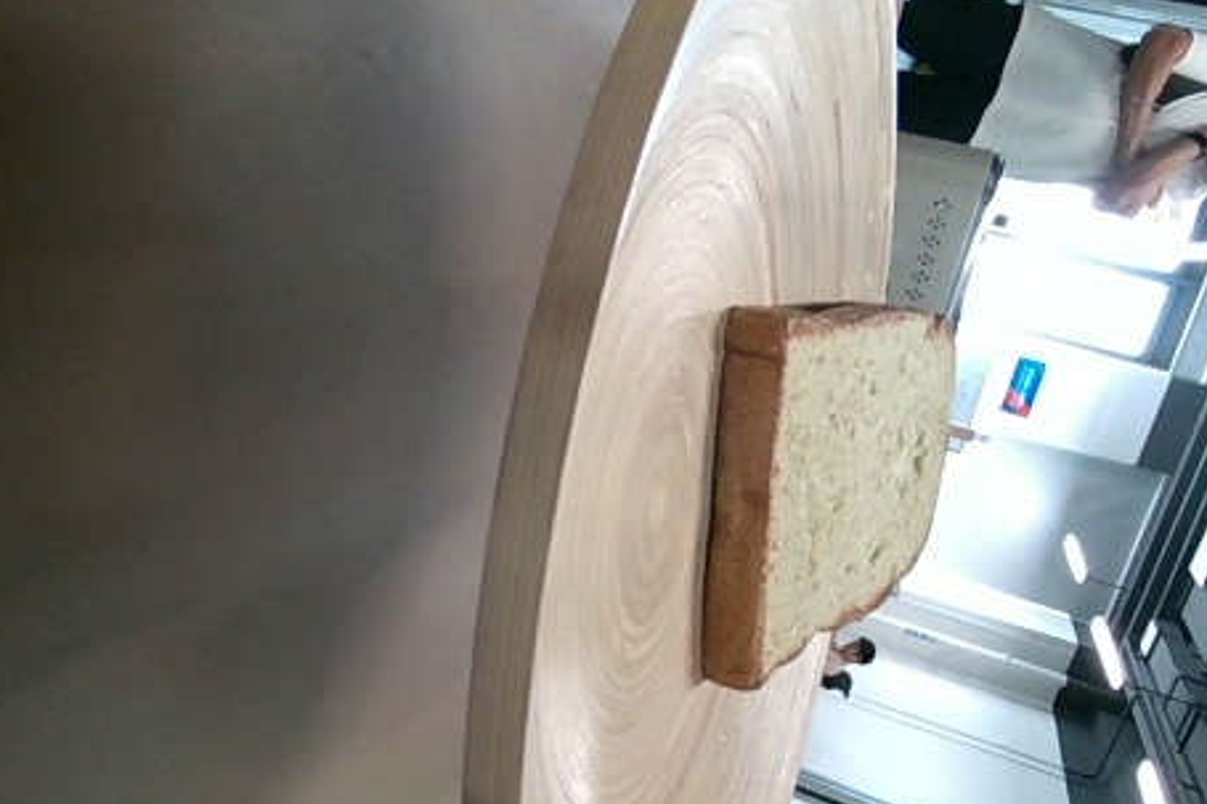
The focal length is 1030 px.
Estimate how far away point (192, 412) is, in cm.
26.0
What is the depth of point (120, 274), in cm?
22.3
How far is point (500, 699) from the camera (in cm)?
14.4
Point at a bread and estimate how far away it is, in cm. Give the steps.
Location: (836, 394)
Endpoints: (816, 634), (843, 306)
Size in pixels = √((843 - 816)² + (634 - 306)²) = 329 px
True size ≈ 9.2 cm
Depth = focal length × true size / size in pixels = 1030 × 9.2 / 329 = 28.8 cm
